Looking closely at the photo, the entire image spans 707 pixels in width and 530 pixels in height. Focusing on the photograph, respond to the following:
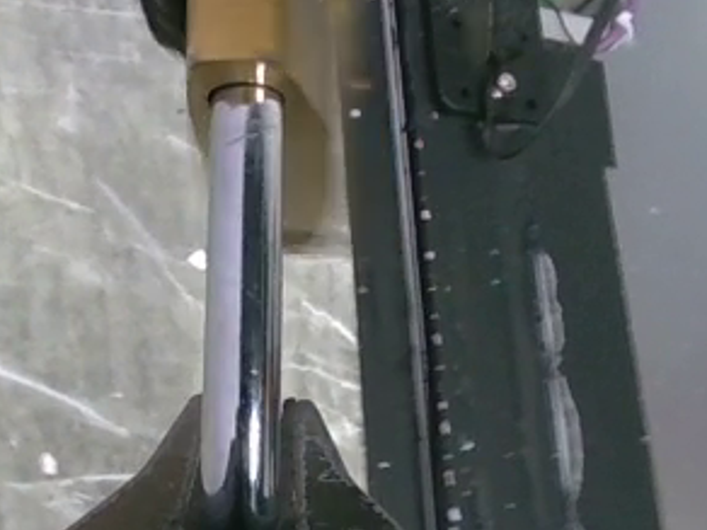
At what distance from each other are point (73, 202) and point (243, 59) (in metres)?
0.314

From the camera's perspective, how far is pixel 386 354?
1.425 feet

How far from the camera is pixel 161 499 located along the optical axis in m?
0.099

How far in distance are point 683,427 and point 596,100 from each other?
0.601 feet

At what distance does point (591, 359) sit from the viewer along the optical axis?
47.6 cm

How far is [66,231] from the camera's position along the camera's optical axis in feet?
1.258

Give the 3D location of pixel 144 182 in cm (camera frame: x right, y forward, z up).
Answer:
(-9.0, 40.5, 3.5)

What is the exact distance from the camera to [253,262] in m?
0.095

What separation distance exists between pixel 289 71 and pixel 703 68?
1.785 feet

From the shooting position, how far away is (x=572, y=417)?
46.0 centimetres

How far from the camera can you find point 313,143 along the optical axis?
0.103 meters

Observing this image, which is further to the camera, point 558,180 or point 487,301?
point 558,180

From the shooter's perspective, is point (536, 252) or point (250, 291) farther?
point (536, 252)

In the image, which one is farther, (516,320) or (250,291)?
(516,320)

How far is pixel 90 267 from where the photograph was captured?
38.3cm

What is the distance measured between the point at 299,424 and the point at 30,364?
26.2 cm

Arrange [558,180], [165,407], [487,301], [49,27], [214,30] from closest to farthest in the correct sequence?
[214,30] < [165,407] < [49,27] < [487,301] < [558,180]

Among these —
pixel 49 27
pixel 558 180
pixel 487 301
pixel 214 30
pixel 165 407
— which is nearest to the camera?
pixel 214 30

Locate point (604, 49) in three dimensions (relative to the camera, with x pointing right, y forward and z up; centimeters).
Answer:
(14.1, 55.0, 12.1)

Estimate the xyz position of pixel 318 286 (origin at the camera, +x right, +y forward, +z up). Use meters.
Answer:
(-0.016, 0.426, -0.010)

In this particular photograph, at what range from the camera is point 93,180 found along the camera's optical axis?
395 millimetres

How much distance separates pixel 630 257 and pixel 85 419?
297 mm

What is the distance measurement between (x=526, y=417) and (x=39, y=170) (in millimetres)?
246
